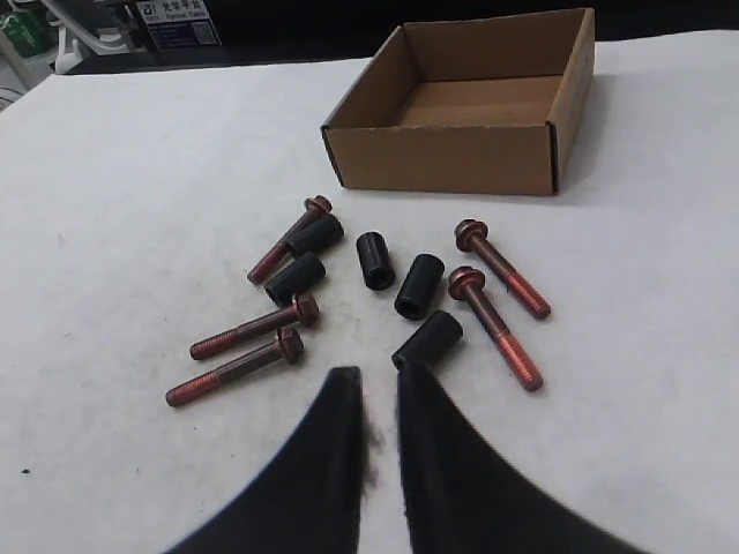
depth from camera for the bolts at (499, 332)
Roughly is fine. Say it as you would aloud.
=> Two hundred sixty-one millimetres.
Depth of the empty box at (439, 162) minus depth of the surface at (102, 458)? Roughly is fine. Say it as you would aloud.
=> Seventy-five millimetres.
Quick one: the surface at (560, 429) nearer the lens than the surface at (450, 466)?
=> Nope.
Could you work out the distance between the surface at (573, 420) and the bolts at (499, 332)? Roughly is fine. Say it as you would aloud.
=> Forty-eight millimetres.
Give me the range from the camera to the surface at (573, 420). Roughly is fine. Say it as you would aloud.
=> Two hundred thirty-four millimetres.
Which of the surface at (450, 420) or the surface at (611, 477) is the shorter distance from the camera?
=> The surface at (450, 420).
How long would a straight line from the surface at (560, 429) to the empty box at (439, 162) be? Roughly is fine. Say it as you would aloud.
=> One hundred seventy-five millimetres.
